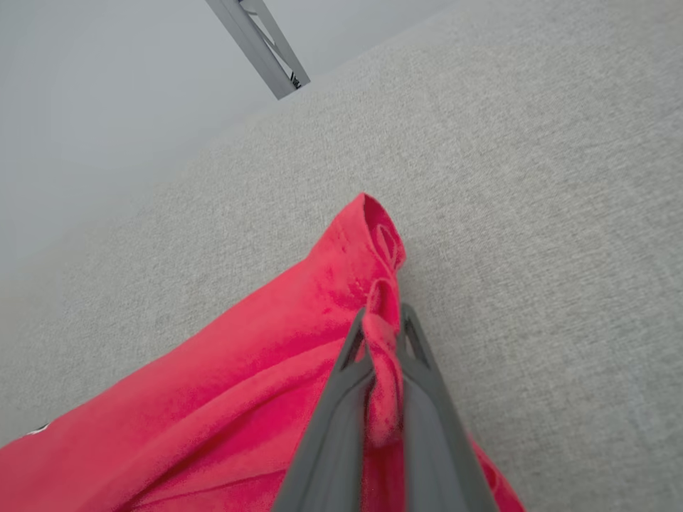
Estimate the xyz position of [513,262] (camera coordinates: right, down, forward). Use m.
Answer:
(0.067, 0.002, 0.130)

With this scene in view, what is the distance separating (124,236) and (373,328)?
0.969 ft

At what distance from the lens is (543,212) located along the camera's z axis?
13.4 cm

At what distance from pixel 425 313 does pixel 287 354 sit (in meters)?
0.06

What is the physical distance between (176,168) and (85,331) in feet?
0.58

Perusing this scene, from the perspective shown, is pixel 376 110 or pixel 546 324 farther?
pixel 376 110

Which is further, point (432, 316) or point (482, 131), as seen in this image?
point (482, 131)

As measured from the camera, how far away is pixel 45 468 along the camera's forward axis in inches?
6.59

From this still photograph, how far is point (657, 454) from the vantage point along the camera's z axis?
82mm

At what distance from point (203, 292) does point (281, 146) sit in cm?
12.3

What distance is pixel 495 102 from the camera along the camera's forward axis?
18.6cm

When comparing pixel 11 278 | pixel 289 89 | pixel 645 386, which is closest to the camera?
pixel 645 386

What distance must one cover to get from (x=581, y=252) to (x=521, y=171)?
4.9 centimetres

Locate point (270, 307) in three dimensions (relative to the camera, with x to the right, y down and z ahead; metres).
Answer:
(-0.029, 0.022, 0.150)

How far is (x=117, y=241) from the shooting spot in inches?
12.30

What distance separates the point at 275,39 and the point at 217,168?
36.6 centimetres

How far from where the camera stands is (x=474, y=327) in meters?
0.12

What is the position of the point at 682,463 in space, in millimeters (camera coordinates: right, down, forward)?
(92, 56, 78)

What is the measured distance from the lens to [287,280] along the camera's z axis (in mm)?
154

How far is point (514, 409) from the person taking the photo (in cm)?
10.5

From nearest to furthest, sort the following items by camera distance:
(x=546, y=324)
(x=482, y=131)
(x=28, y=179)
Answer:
(x=546, y=324) < (x=482, y=131) < (x=28, y=179)

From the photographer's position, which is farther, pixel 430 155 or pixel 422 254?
pixel 430 155

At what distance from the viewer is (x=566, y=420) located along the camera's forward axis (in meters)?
0.10
